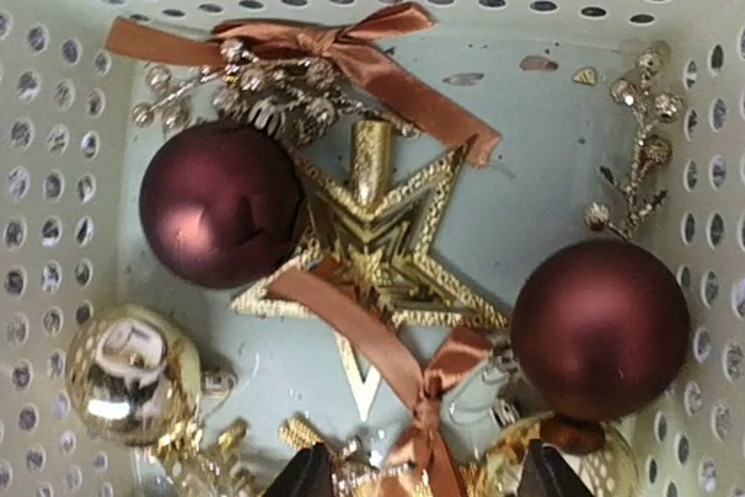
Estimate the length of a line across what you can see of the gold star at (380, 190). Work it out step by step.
True span: about 5.7 cm
Edge pixels: (370, 309), (386, 122)
Span in pixels = sqrt((386 - 370)^2 + (309 - 122)^2) = 188 px
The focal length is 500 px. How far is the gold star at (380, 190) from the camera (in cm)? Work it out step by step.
Depth = focal length * true span / span in pixels = 500 * 5.7 / 188 = 15.2 cm
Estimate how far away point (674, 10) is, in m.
0.12
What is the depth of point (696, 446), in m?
0.10
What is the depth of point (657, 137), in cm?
14.1
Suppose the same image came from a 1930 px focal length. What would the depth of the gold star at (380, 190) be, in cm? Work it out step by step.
Depth = focal length * true span / span in pixels = 1930 * 5.7 / 188 = 58.5 cm
